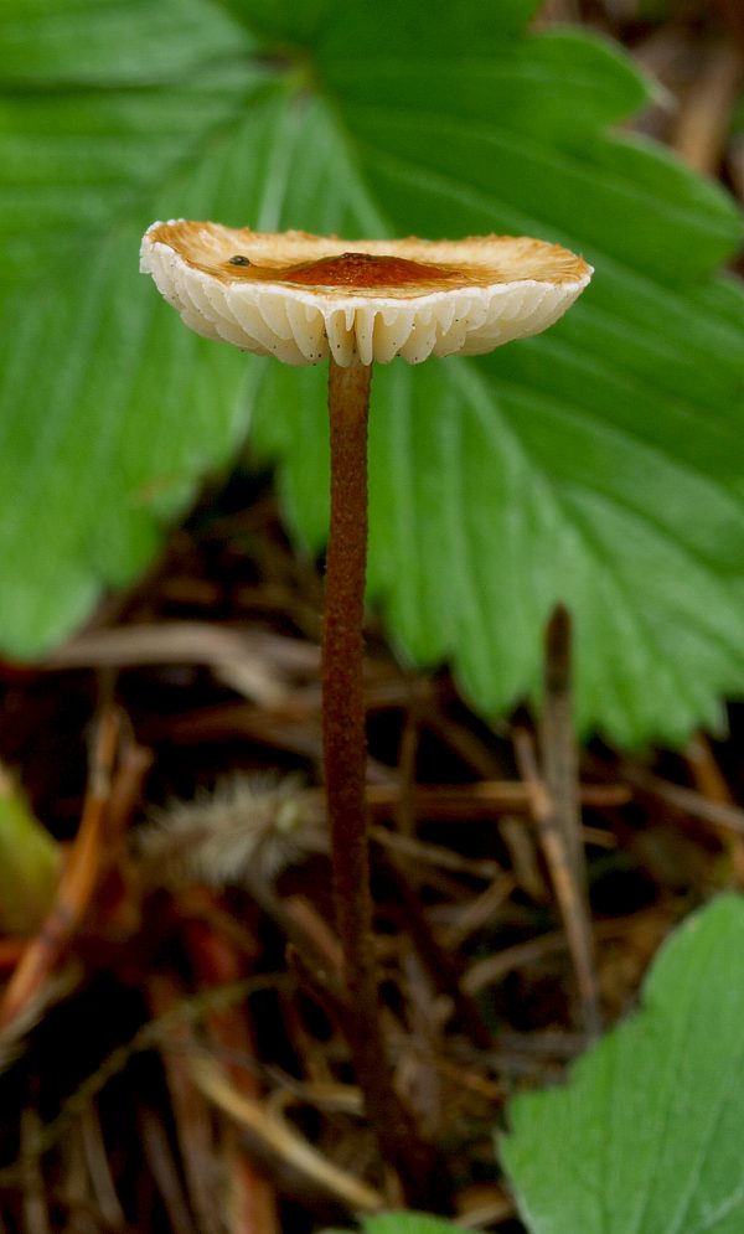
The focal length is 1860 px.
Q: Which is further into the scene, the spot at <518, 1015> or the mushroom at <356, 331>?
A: Checking the spot at <518, 1015> against the mushroom at <356, 331>, the farther from the camera turns out to be the spot at <518, 1015>.
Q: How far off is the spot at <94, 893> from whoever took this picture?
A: The spot at <94, 893> lies at roughly 13.1 cm from the camera.
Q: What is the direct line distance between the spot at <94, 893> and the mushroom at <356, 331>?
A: Taking depth into account, the spot at <94, 893> and the mushroom at <356, 331> are 5.4 cm apart.
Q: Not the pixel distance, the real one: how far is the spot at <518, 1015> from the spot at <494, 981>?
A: The straight-line distance between the spot at <518, 1015> and the spot at <494, 981> is 0.3 cm.
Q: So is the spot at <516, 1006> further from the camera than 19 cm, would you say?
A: Nope
